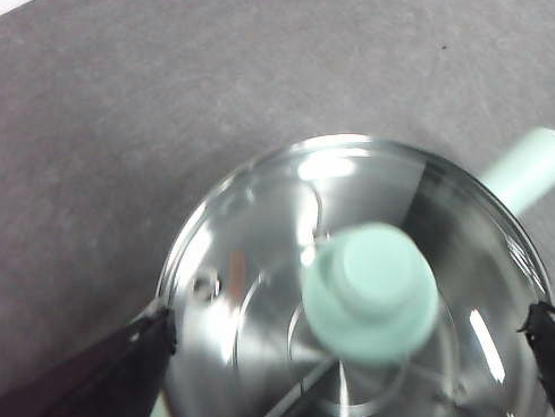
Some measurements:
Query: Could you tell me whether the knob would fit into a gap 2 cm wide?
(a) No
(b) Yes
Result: a
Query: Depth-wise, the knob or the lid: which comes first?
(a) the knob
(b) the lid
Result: a
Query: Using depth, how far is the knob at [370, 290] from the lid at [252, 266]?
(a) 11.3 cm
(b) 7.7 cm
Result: b
